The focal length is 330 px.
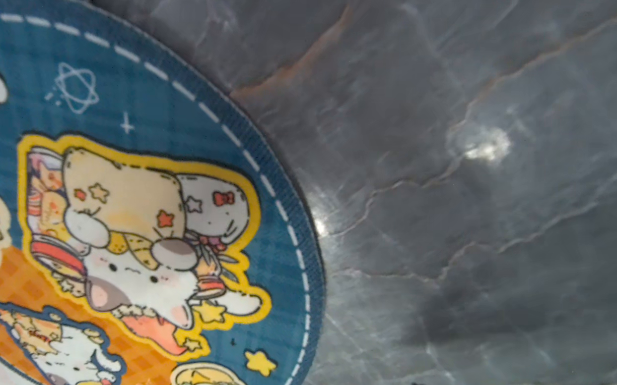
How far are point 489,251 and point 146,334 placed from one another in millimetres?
121

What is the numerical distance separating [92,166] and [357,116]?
3.11 inches

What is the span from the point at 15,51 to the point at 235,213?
2.90 inches

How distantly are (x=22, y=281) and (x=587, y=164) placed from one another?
0.185 metres

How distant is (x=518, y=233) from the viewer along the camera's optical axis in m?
0.092

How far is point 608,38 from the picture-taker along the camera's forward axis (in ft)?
0.247

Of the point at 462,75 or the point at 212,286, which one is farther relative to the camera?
the point at 212,286

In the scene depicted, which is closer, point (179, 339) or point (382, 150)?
point (382, 150)

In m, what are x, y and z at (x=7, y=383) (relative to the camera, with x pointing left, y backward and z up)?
(0.168, -0.156, -0.099)

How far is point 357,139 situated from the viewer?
0.087m

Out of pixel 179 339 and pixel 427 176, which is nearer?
pixel 427 176

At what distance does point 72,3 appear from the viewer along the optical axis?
3.10 inches

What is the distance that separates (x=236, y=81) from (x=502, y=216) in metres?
0.073

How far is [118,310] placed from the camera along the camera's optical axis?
0.388 feet

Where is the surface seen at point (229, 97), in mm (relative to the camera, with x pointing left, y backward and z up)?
(21, -86, 23)

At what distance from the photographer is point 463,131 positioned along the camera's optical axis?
0.084 metres

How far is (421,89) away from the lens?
0.081m

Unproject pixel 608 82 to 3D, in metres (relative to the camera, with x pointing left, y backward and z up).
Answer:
(-0.058, -0.078, 0.020)

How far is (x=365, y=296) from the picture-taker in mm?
105

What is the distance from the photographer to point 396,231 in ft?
0.312

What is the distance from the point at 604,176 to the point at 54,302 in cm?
17.8
